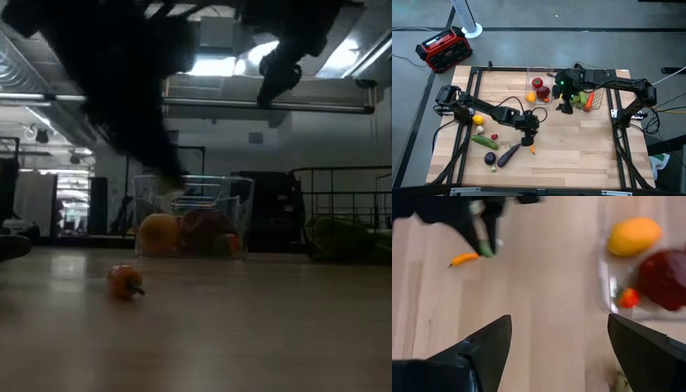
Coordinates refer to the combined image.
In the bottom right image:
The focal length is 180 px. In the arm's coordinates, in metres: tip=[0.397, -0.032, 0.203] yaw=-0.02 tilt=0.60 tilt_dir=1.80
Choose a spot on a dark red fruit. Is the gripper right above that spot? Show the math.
Dark red fruit: at (670, 278)
Spot straight below the gripper: (566, 330)
Error right in the image ≈ 0.134 m
Error up in the image ≈ 0.062 m
Image right, in the arm's axes = (cos(yaw), sin(yaw)) = (cos(-0.02), sin(-0.02)) = (1.000, -0.020)
Image up, in the arm's axes = (-sin(yaw), cos(yaw)) = (0.020, 1.000)
Move = error right * image right + error up * image up = 0.134 * (1.000, -0.020) + 0.062 * (0.020, 1.000) = (0.135, 0.059) m
Target = tip + move = (0.397, -0.032) + (0.135, 0.059) = (0.532, 0.027) m
Length of the move = sqrt(0.135^2 + 0.059^2) = 0.147 m
Lined up (within 0.02 m)? 0.147 >= 0.02, so no
